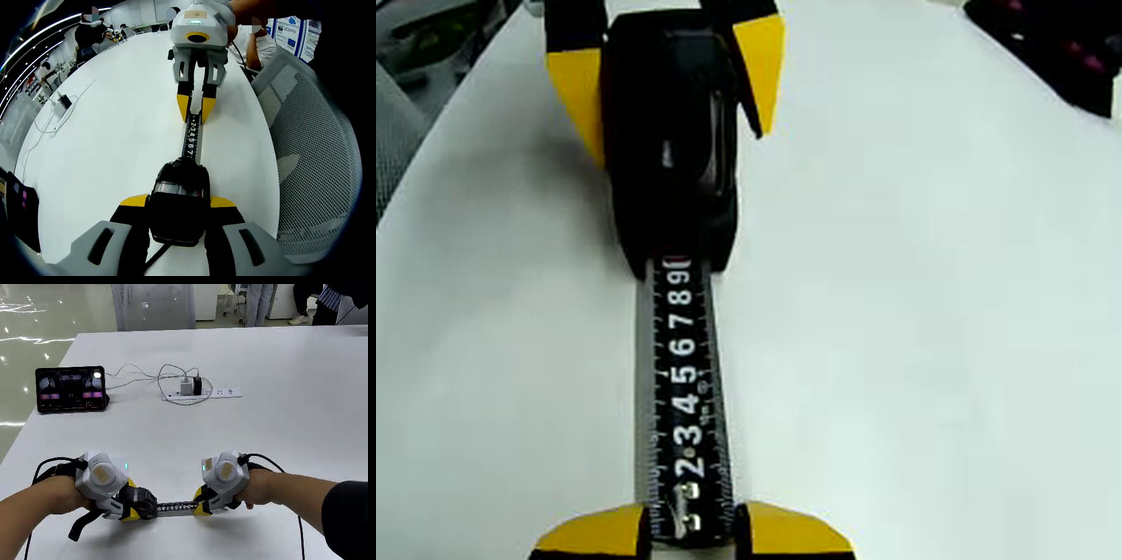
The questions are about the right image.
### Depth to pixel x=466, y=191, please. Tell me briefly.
The camera is 197 millimetres from pixel x=466, y=191.

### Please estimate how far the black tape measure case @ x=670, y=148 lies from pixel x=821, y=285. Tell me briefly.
Looks like 78 millimetres.

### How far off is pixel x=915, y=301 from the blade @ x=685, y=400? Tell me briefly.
They're about 100 millimetres apart.

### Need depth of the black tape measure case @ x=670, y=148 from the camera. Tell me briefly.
155 millimetres.

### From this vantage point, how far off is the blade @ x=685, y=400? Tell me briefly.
Roughly 137 millimetres from the viewpoint.

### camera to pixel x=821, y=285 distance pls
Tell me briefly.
Estimated at 182 millimetres.

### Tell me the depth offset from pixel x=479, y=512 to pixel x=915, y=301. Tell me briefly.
65 millimetres.

